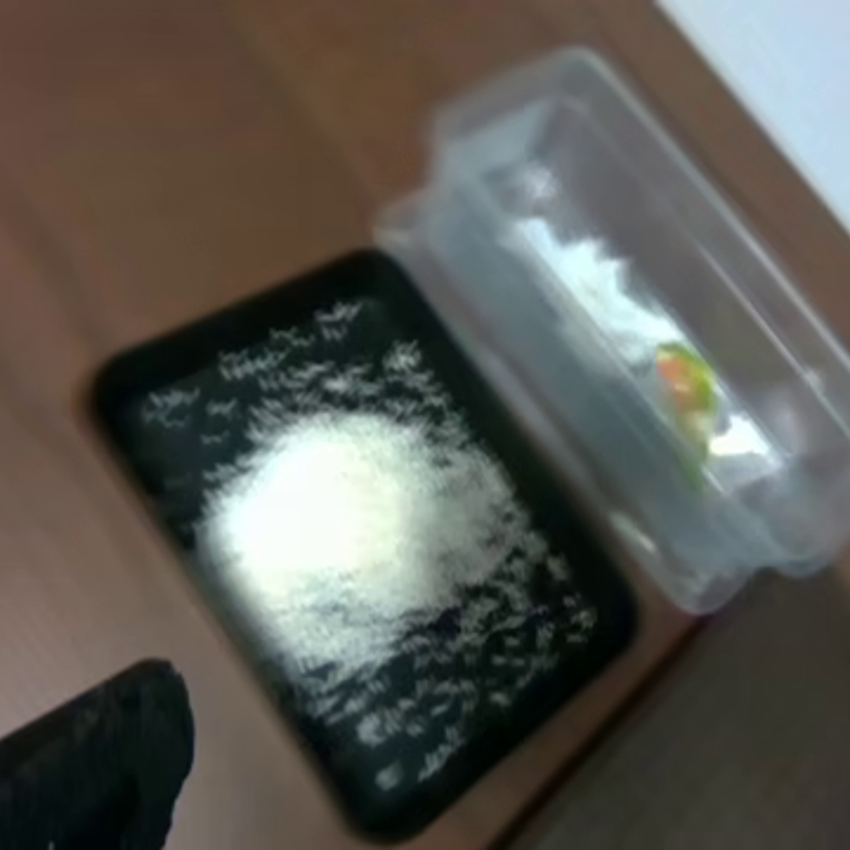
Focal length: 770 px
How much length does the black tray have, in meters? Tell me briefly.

Based on the photo, the length of the black tray is estimated at 0.291 m.

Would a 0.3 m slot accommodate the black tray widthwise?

yes

